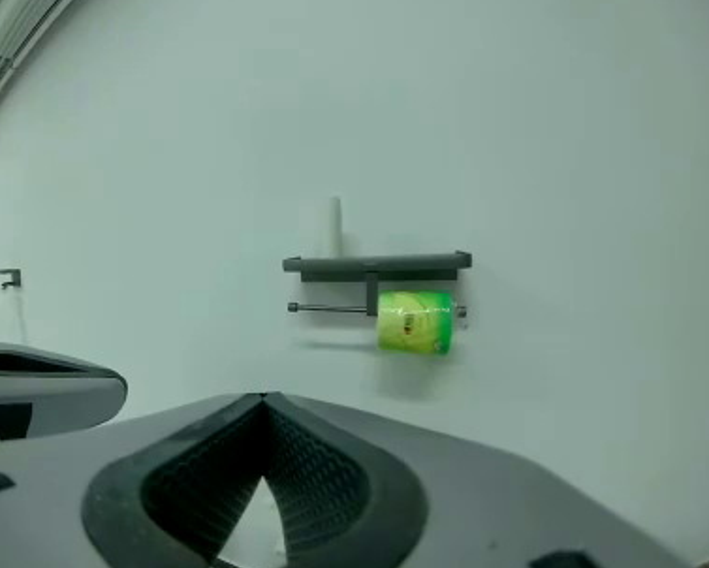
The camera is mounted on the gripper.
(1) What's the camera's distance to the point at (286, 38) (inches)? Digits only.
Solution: 18.9
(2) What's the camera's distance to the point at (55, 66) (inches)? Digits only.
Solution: 23.6
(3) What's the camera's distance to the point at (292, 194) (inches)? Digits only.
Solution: 20.6
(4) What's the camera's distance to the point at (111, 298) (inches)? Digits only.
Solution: 25.0
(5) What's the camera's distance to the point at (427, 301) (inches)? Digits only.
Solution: 16.5
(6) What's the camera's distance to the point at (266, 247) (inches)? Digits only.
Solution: 21.5
